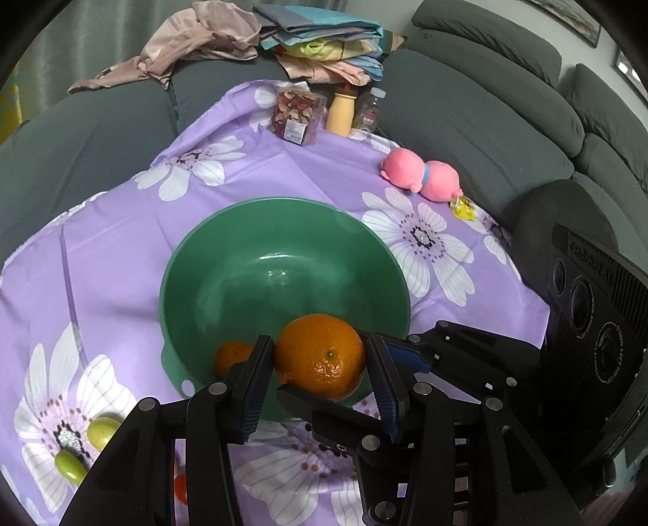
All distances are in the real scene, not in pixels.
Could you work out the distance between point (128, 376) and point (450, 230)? around 21.7 in
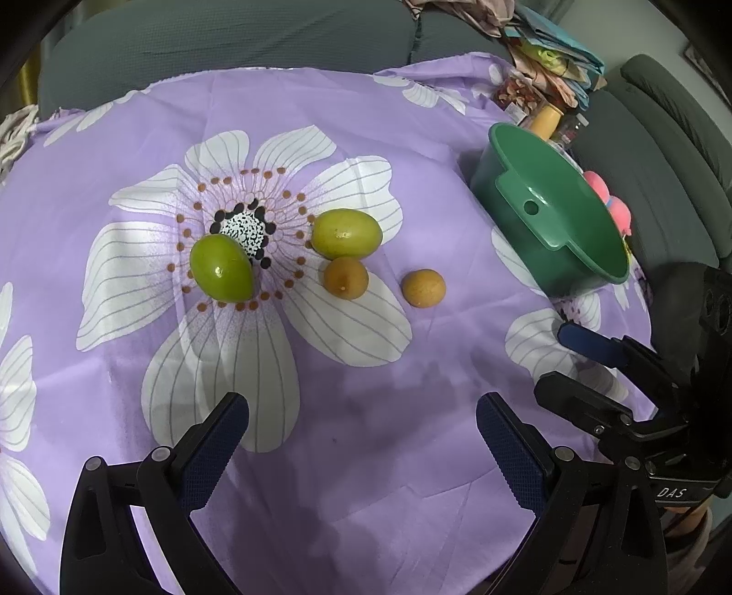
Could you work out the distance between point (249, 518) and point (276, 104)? around 14.3 in
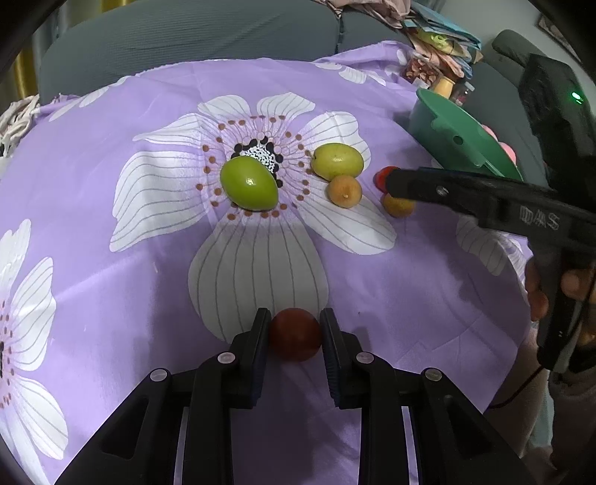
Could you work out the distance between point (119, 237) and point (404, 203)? around 8.2 in
